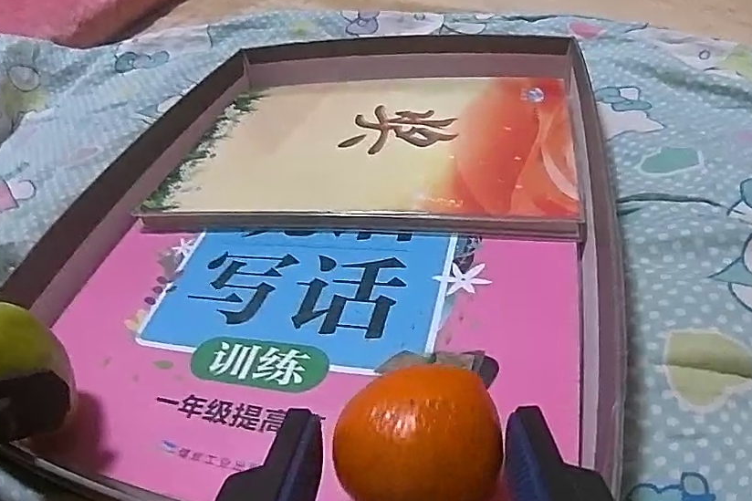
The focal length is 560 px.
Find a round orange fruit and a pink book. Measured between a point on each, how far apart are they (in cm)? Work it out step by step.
Round orange fruit: at (418, 441), depth ≈ 10.0 cm
Pink book: at (334, 316), depth ≈ 19.5 cm
Gap across the image ≈ 3.4 cm
Depth gap = 19.5 - 10.0 = 9.5 cm
Total distance = √(gap across the image² + depth gap²) = √(3.4² + 9.5²) = 10.1 cm
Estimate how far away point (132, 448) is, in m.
0.158
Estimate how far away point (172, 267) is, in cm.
22.6
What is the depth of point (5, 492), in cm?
13.4
